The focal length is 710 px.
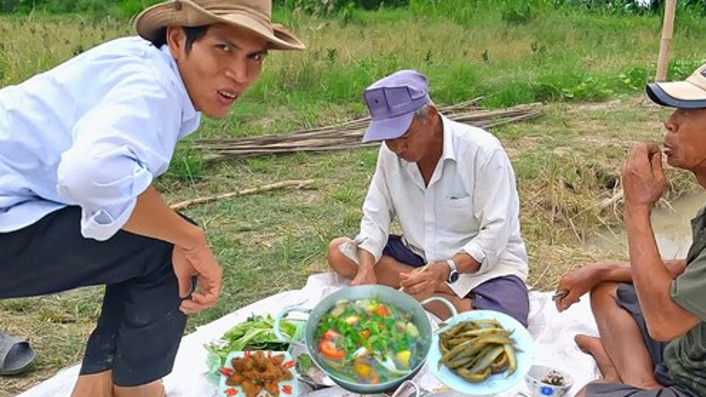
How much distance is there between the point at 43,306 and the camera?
346cm

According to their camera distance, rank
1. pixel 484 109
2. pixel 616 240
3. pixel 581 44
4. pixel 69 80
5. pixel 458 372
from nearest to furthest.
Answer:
pixel 69 80
pixel 458 372
pixel 616 240
pixel 484 109
pixel 581 44

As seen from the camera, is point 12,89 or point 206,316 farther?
point 206,316

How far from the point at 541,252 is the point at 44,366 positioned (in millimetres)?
2811

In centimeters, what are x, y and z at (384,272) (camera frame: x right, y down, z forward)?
(15, 35, 342)

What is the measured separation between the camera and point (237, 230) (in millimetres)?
4498

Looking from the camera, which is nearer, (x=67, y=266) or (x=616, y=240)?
(x=67, y=266)

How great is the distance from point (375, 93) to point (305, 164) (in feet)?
9.97

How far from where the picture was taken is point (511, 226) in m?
3.10

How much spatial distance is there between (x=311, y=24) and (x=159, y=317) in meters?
9.83

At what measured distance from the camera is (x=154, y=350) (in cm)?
222

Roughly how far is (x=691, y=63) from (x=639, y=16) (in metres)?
6.39

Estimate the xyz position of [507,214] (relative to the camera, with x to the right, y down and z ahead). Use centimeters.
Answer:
(64, 7, 301)

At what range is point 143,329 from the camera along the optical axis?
2182 millimetres

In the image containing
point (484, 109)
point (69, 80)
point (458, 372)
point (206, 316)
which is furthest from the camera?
point (484, 109)

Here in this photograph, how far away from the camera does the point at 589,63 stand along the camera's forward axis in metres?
9.60

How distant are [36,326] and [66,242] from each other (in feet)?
5.03

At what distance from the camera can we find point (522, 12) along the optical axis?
1288 cm

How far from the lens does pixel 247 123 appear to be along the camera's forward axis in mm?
6615

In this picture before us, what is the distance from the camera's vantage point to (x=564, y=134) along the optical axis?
6.54m

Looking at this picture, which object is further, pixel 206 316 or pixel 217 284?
pixel 206 316

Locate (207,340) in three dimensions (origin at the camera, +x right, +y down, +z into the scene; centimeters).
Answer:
(-62, 60, 300)

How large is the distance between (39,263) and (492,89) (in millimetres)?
6485
